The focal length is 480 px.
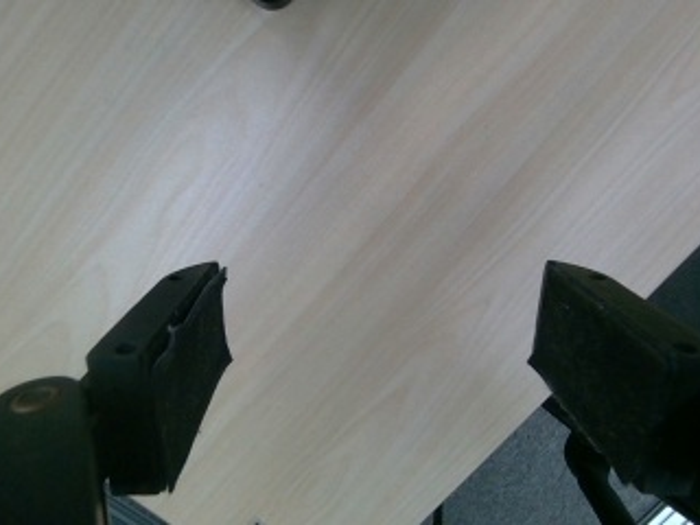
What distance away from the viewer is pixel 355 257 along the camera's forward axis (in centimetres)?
27.2

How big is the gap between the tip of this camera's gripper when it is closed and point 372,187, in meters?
0.158

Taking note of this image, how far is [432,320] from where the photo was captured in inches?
11.08

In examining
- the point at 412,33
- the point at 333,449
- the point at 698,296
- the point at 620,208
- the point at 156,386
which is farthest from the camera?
the point at 698,296

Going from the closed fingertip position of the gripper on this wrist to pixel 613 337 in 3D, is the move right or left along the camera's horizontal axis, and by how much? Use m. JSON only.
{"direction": "right", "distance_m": 0.036}

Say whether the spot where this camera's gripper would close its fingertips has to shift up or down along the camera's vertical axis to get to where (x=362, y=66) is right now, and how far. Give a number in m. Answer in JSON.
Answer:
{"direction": "up", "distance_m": 0.110}

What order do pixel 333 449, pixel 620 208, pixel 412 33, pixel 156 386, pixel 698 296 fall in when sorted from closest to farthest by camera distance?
pixel 156 386, pixel 412 33, pixel 620 208, pixel 333 449, pixel 698 296

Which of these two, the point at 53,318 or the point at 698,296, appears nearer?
the point at 53,318

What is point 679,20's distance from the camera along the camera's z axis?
249 millimetres

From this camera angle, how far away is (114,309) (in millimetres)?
274

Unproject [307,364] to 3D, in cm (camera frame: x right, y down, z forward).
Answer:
(-2.6, 6.1, 28.5)

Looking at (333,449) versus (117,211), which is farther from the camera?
(333,449)

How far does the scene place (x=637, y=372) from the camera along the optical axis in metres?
0.072

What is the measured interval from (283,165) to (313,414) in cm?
15.2

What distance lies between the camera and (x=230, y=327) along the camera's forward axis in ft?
0.917

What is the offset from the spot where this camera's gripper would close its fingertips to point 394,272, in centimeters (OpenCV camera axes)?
(1.9, -0.2, 16.1)

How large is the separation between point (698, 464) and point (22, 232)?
308mm

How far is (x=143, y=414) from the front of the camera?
2.62 inches

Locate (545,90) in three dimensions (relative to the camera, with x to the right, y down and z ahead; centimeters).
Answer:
(10.4, -9.1, 25.5)

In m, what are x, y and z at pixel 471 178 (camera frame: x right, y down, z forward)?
(0.067, -0.046, 0.264)

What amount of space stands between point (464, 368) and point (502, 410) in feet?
0.122

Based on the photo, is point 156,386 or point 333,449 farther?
point 333,449

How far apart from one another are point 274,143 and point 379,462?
0.677 ft

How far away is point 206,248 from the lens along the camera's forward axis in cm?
26.8

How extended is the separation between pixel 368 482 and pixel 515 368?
0.387ft

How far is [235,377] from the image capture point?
28.6 centimetres

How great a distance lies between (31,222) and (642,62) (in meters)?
0.344
